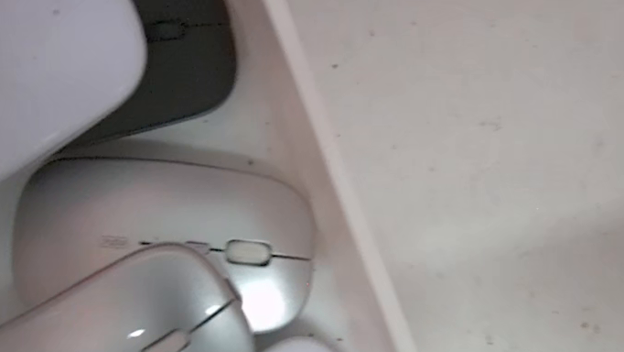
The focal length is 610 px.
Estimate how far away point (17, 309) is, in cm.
23.8
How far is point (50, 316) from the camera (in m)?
0.211
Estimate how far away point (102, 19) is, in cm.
19.8
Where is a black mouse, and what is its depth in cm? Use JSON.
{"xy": [191, 49], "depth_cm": 22.4}
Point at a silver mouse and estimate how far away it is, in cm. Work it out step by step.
Position in the image: (100, 209)
Edges: (15, 220), (311, 259)
Size in pixels = √((311 − 15)² + (259 − 220)²) = 299 px
Real size ≈ 10.8 cm
Depth = focal length × real size ÷ size in pixels = 610 × 10.8 ÷ 299 = 22.0 cm
